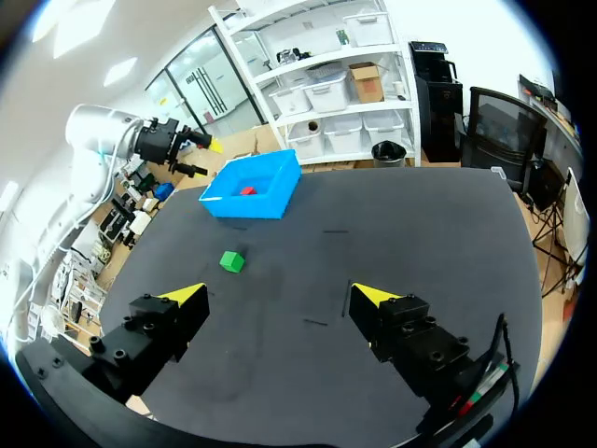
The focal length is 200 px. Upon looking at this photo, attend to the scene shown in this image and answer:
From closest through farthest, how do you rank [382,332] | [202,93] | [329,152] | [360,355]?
[382,332]
[360,355]
[329,152]
[202,93]

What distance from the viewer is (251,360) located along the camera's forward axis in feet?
0.767

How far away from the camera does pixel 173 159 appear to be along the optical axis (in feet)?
1.201

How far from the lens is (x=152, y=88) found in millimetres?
2862

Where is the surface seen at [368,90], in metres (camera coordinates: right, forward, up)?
(0.530, 1.009, 0.835)

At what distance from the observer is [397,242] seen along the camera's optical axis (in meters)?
0.275

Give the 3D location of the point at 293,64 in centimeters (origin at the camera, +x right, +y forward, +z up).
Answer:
(4.0, 105.6, 105.2)

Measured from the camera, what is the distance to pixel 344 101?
3.639 ft

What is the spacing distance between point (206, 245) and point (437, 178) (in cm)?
54.8

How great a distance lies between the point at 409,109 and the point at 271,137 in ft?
6.328

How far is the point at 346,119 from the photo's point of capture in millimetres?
1398

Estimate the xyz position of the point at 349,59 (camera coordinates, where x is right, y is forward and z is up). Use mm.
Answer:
(498, 1150, 1282)

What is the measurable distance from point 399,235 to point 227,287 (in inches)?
12.58

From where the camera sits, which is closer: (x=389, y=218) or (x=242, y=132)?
(x=389, y=218)

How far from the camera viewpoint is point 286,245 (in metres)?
0.363

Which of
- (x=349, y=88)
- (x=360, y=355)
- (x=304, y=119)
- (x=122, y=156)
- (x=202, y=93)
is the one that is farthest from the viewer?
(x=202, y=93)

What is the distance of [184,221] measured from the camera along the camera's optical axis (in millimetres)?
580

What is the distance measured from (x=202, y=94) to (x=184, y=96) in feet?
1.574

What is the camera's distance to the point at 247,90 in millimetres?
2918

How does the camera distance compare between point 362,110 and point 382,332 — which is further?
point 362,110

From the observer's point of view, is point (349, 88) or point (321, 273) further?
point (349, 88)

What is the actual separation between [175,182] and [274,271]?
3.459 meters

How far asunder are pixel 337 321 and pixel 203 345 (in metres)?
0.235
